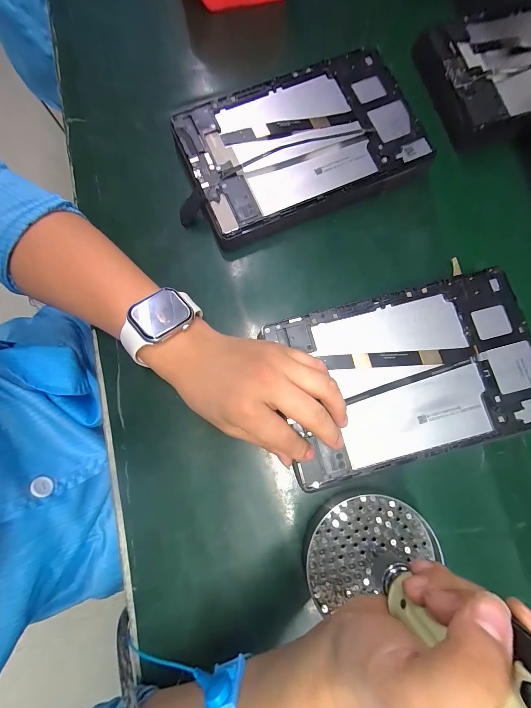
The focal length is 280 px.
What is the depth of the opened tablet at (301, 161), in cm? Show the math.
Edges: (180, 219), (417, 120)
Physical span ≈ 27.2 cm
Span in pixels = √((417 − 180)² + (219 − 120)²) = 257 px
Depth = focal length × physical span / span in pixels = 280 × 27.2 / 257 = 29.6 cm
